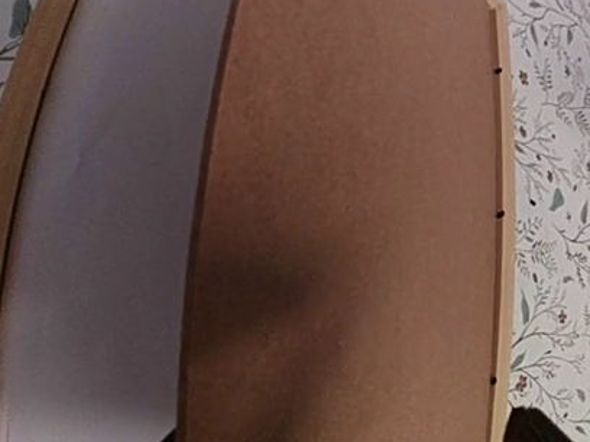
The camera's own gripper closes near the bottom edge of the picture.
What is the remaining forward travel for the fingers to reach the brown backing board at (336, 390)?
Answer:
1.9cm
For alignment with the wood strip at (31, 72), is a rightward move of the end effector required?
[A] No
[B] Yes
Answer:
A
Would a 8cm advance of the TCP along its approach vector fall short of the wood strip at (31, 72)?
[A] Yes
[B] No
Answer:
A
